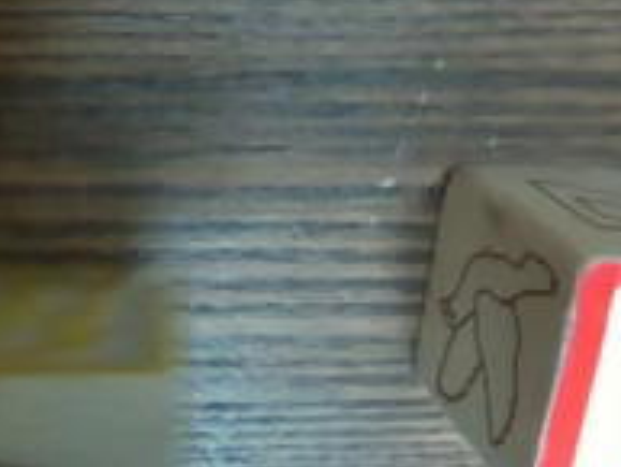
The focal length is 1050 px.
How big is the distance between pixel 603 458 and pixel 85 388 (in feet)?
0.180

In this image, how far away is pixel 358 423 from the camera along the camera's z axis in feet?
0.464

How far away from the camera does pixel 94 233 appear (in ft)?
0.399

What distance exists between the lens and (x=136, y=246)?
0.124m

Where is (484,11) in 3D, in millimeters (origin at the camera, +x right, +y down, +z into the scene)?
(19, -26, 126)

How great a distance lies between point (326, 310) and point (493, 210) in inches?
0.99

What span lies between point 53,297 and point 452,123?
0.051 meters

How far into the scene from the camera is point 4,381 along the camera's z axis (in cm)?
8.6

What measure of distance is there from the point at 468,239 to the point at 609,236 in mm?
19

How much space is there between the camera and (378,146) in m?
0.128

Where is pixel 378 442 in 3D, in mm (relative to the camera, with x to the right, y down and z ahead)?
(8, 28, 143)

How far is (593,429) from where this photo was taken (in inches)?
4.41

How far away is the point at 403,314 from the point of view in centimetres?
13.7

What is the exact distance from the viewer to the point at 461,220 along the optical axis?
0.128 meters

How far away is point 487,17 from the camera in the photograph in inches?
4.96

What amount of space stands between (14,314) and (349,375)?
1.89 inches

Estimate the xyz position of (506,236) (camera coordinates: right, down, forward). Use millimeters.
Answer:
(20, 0, 118)

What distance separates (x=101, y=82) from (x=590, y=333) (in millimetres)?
57
